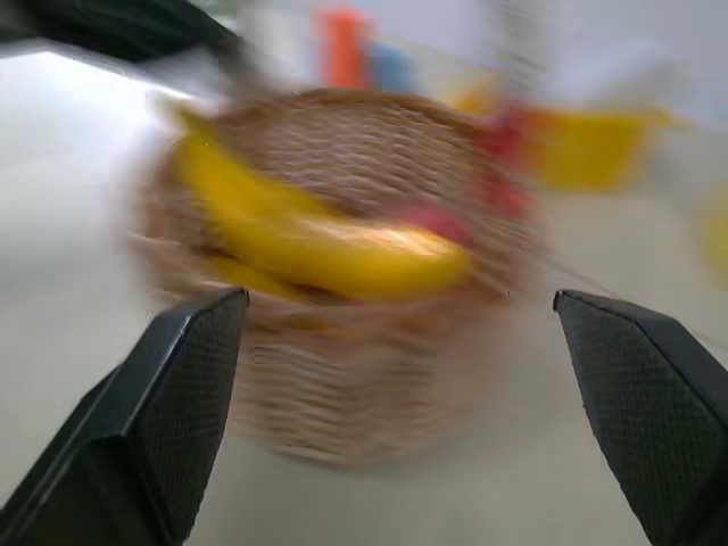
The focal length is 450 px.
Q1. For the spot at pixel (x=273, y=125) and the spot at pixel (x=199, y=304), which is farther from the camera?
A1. the spot at pixel (x=273, y=125)

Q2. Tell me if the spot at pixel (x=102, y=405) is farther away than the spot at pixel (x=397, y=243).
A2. no

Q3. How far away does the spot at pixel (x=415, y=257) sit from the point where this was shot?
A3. 6.5 in

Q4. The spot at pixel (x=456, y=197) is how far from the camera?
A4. 9.8 in

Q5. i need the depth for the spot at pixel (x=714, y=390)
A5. 2.4 in

